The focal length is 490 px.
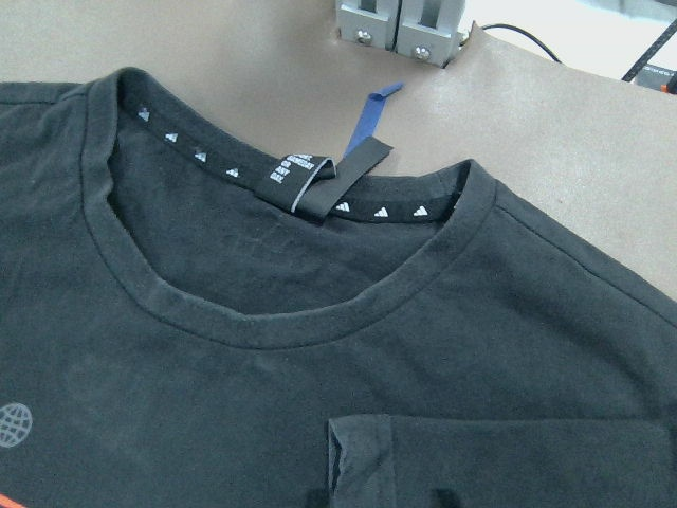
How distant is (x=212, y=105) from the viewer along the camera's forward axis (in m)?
0.267

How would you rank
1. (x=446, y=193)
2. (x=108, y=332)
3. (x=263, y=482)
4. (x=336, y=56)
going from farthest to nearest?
(x=336, y=56), (x=446, y=193), (x=108, y=332), (x=263, y=482)

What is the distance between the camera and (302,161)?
0.242 m

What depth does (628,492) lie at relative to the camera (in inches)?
7.66

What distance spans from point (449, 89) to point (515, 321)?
0.427 feet

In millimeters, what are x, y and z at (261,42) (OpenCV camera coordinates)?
(-45, -120, 280)

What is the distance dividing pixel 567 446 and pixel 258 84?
9.18 inches

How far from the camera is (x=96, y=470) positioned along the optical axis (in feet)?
0.660

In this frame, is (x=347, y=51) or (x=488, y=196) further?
(x=347, y=51)

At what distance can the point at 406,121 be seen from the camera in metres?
0.262

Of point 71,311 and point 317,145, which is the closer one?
point 71,311

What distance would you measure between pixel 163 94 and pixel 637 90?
25.8 centimetres

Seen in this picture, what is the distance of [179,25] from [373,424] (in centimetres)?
24.5

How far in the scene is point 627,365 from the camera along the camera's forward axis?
214 millimetres

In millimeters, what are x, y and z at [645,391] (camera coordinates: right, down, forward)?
(132, 60, 211)

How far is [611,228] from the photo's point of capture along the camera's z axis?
24.2 cm

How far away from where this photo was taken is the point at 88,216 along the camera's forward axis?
23.7 centimetres

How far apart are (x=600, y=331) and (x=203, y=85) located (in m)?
0.237

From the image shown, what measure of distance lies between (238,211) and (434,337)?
112 mm

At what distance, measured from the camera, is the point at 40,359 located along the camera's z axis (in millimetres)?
216

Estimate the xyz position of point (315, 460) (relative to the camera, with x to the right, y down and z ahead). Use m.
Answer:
(-0.010, 0.086, 0.203)

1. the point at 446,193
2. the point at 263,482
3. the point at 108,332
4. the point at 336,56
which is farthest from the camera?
the point at 336,56

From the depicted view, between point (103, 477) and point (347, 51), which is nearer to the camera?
point (103, 477)
